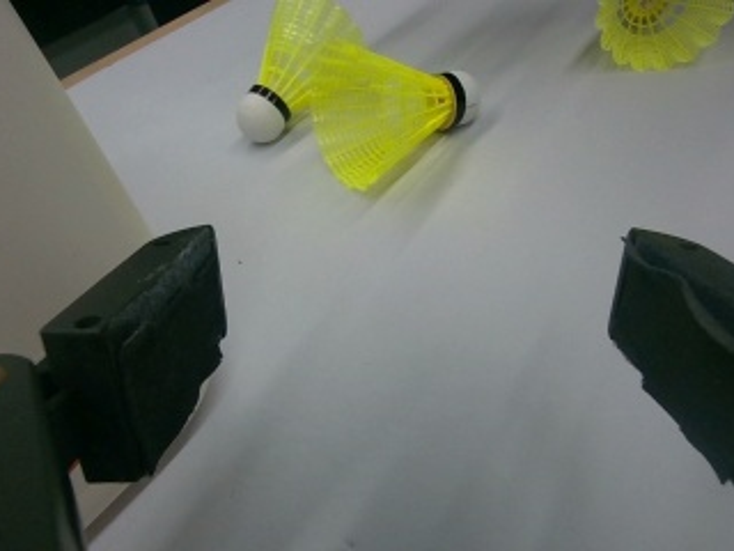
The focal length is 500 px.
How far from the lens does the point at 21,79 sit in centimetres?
10.9

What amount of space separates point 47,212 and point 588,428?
149 mm

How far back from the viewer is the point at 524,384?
5.86 inches

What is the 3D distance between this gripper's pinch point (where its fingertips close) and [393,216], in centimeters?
11.1

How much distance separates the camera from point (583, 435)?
0.442 feet

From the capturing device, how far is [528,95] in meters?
0.27

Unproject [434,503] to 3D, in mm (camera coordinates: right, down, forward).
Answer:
(18, 60, 130)

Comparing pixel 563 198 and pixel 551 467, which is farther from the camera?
pixel 563 198

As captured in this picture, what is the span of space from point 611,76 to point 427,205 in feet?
0.46

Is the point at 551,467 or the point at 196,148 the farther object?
the point at 196,148

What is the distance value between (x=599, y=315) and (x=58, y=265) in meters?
0.16

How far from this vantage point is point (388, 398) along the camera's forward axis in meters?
0.15

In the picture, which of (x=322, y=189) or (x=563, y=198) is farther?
(x=322, y=189)

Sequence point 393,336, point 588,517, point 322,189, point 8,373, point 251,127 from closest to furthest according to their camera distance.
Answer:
point 8,373
point 588,517
point 393,336
point 322,189
point 251,127

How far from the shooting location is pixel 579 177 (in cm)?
21.1

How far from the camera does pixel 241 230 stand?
0.23 meters

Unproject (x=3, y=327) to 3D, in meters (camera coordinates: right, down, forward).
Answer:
(-0.081, 0.012, 0.113)

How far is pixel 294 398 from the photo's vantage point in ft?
0.53

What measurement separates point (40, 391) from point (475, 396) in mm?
114

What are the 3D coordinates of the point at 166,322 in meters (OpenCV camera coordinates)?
(-0.032, 0.007, 0.080)

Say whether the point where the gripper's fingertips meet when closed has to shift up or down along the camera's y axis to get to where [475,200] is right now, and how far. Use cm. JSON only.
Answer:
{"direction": "up", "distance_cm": 2.8}

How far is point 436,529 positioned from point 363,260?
0.343 ft

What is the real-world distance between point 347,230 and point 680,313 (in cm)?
15.1

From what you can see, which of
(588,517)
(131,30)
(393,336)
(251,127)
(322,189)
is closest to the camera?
(588,517)

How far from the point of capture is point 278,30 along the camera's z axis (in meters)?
0.28

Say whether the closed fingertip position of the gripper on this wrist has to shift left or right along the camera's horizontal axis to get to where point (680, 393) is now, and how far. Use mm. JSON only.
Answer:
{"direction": "right", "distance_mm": 43}

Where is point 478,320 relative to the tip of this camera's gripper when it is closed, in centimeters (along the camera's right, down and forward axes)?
(2.9, 2.0, 6.2)
